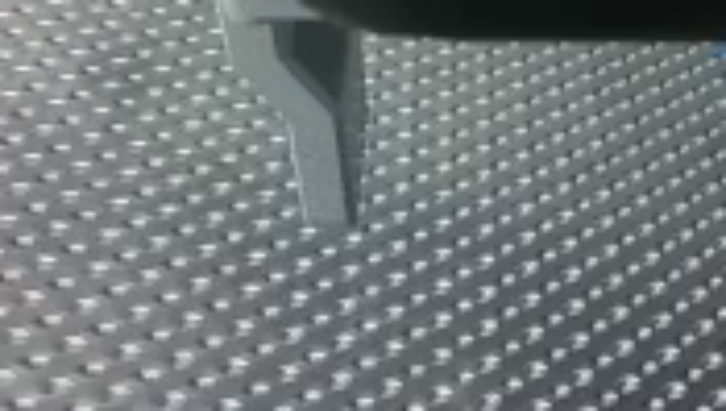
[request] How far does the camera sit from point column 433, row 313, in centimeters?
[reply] Roughly 53 centimeters
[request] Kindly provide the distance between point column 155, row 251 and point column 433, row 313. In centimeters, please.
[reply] Roughly 12 centimeters
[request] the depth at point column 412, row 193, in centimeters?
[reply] Roughly 59 centimeters
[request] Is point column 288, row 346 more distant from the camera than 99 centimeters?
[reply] No
